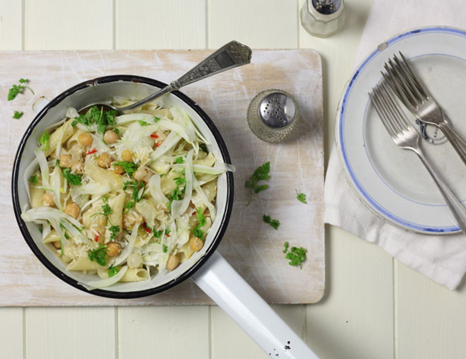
**How long is it, the spoon handle @ [205, 69], in inches? Answer in JSON.**
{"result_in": 4.9}

**depth from camera for the glass salt shaker @ [273, 115]
In inches, please. Answer in JSON.**
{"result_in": 27.7}

**How long is the chopped parsley sprig @ [97, 118] in reality, in inches? Answer in JSON.**
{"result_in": 1.6}

**How far is the scattered parsley on board @ [256, 179] from me, looking through this camera, in inches? Answer in JSON.**
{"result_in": 29.0}

